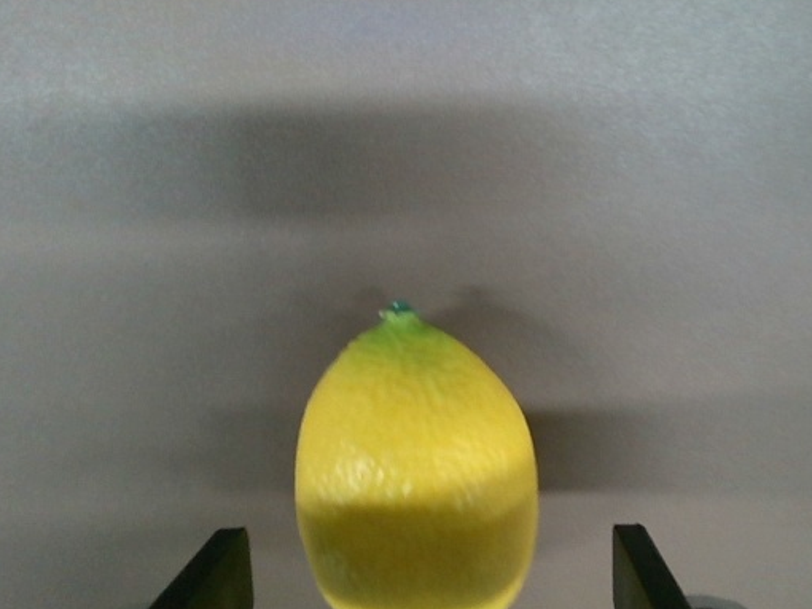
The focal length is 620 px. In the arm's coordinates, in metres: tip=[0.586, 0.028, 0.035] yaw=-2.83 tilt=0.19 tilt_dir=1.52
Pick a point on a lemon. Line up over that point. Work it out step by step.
Lemon: at (417, 483)
Spot straight below the gripper: (433, 534)
Offset right in the picture ≈ -0.002 m
Offset up in the picture ≈ 0.025 m
Picture right, in the arm's axes = (cos(yaw), sin(yaw)) = (cos(-2.83), sin(-2.83)) = (-0.952, -0.307)
Picture up, in the arm's axes = (-sin(yaw), cos(yaw)) = (0.307, -0.952)
Move = offset right × picture right + offset up × picture up = -0.002 × (-0.952, -0.307) + 0.025 × (0.307, -0.952) = (0.010, -0.023) m
Goal = tip + move = (0.586, 0.028) + (0.010, -0.023) = (0.596, 0.005) m
Length of the move = √(0.010² + (-0.023)²) = 0.025 m
Already lined up (within 0.02 m)? 0.025 ≥ 0.02, so no
